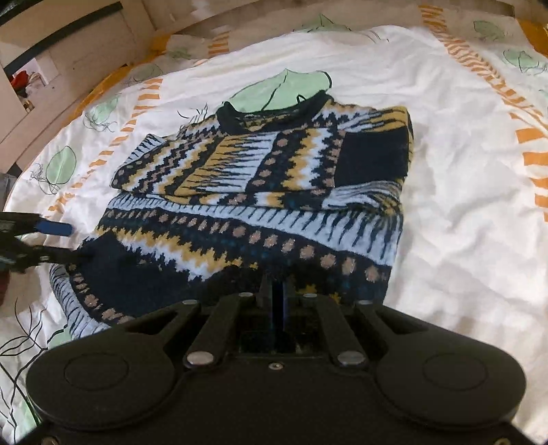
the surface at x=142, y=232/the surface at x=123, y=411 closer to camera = The surface at x=123, y=411
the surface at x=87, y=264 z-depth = 26.2 centimeters
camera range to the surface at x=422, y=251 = 16.0 centimeters
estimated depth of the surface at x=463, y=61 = 34.1 centimeters
